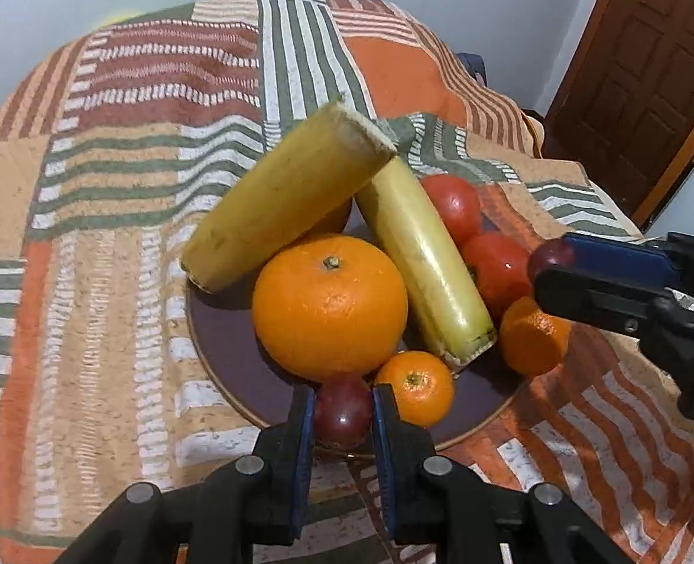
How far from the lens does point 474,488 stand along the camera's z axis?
0.066 meters

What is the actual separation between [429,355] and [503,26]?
1844 millimetres

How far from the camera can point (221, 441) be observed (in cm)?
13.4

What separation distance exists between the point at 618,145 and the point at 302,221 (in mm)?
2092

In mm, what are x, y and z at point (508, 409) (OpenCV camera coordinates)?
(80, 62, 159)

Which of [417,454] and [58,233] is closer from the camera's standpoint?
[417,454]

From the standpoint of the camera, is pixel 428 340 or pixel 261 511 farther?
pixel 428 340

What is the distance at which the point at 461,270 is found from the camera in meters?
0.165

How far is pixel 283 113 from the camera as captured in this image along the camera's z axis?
30.4 cm

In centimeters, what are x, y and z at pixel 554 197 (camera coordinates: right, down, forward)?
(18.7, -7.9, 28.5)

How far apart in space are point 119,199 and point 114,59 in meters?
0.180

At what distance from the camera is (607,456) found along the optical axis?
13.7cm

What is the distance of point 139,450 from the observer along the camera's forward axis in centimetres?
13.6

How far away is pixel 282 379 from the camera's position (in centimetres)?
15.6

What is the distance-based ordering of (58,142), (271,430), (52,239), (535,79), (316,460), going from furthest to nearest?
(535,79) > (58,142) > (52,239) > (316,460) > (271,430)

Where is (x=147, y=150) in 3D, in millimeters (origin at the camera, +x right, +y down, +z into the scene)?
(-153, -104, 237)

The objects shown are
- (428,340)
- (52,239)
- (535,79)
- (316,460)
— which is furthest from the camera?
(535,79)

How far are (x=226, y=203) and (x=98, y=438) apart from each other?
128mm

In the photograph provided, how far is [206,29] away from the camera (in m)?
0.317

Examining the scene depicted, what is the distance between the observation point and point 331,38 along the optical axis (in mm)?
381

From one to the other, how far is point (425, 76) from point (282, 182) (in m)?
0.333

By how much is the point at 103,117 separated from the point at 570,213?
1.331 ft

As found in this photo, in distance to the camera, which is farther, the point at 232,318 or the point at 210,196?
the point at 210,196
